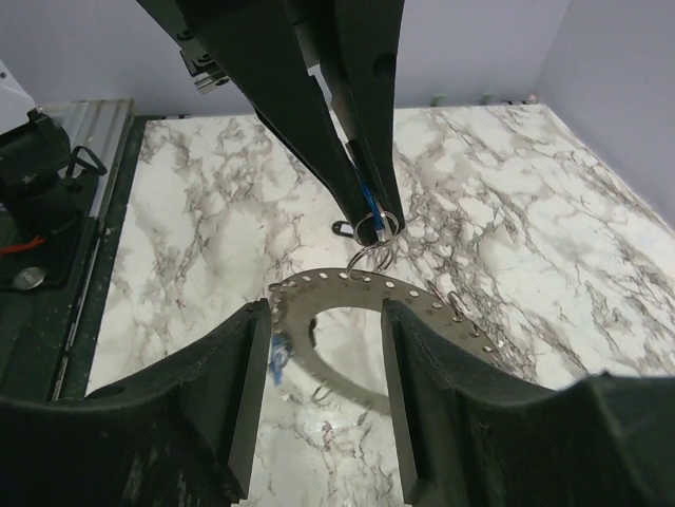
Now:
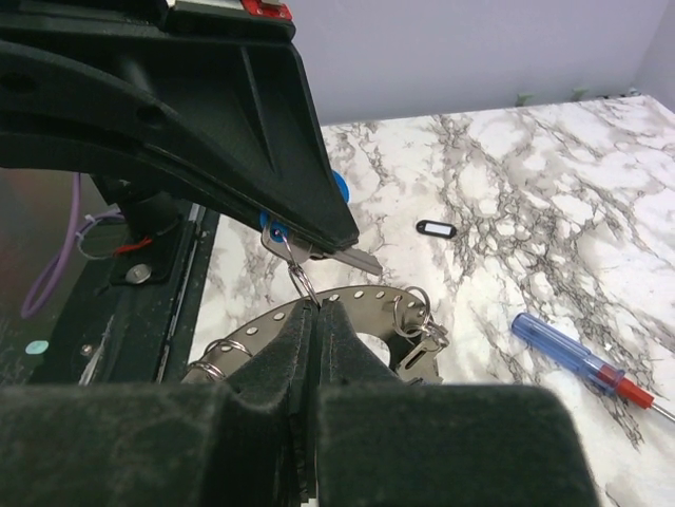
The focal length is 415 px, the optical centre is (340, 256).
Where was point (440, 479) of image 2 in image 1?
on the gripper
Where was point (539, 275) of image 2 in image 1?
[445, 276]
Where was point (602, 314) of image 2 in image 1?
[497, 313]
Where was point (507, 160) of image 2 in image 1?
[420, 160]
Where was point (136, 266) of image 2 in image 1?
[26, 270]
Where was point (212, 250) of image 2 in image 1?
[117, 250]
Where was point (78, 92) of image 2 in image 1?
moved
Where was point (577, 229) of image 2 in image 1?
[479, 232]
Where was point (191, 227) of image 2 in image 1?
[92, 224]
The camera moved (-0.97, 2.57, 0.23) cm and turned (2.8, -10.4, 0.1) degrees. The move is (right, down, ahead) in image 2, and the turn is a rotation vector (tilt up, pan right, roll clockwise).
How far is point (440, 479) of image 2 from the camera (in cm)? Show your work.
Match in image 1: it moves with the camera, so can't triangulate
Estimated depth ≈ 2.8 cm
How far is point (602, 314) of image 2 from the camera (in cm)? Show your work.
Match in image 1: (497, 313)
Lens distortion: small
With the camera's turn undone = (497, 313) rotated by (-2.8, 10.4, -0.1) degrees = (593, 340)
Parallax in y = 340 - 314 = 26 px
Pixels from centre = 340 - 256 = 84 px
Depth = (focal length · move down - pixels from centre · move ahead) / parallax = (415 · 2.57 - 84 · 0.23) / 26 = (1066.55 - 19.32) / 26 = 1047.23 / 26 = 40.3 cm
